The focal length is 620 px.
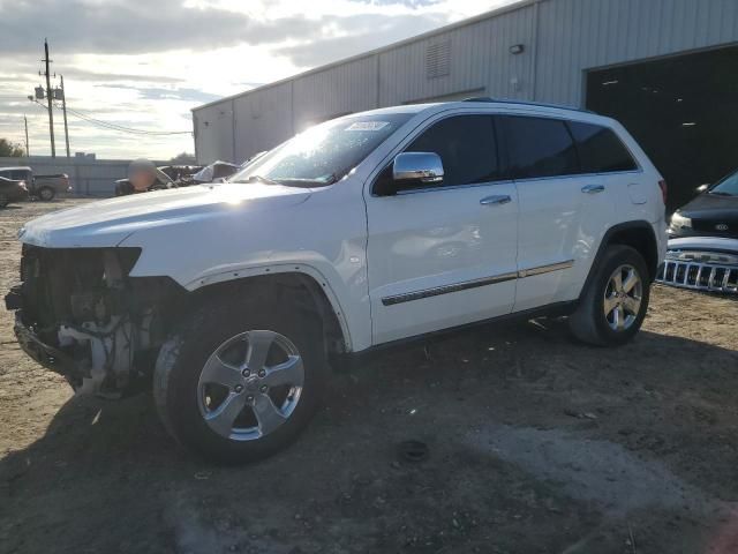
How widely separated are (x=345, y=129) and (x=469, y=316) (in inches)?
58.7

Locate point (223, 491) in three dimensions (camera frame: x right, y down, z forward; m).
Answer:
(-0.70, 1.03, 3.00)

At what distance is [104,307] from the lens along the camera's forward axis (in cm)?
300

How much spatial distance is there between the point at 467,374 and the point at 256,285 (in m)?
2.00

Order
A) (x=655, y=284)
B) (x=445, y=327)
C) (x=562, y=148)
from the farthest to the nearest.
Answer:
(x=655, y=284) → (x=562, y=148) → (x=445, y=327)

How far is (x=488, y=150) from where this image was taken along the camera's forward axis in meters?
4.25

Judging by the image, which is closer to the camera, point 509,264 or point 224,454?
point 224,454

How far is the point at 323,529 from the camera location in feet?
8.90

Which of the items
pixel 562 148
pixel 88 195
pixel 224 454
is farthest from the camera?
pixel 88 195

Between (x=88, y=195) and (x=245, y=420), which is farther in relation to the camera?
(x=88, y=195)

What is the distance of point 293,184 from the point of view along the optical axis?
3.64 metres

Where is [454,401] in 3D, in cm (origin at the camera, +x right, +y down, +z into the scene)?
(57, 82, 412)

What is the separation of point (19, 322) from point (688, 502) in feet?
11.8

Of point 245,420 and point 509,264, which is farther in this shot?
point 509,264

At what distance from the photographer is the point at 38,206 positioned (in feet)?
93.3

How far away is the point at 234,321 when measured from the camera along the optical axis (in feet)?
10.0

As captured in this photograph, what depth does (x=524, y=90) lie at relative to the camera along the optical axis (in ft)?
47.7

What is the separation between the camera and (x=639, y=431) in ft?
12.1

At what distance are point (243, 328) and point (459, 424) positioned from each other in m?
1.49

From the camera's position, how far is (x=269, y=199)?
325 cm

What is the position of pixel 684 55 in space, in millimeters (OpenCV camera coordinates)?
(5874, -4113, 11602)

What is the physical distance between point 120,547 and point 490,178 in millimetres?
3023

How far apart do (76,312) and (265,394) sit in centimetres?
102
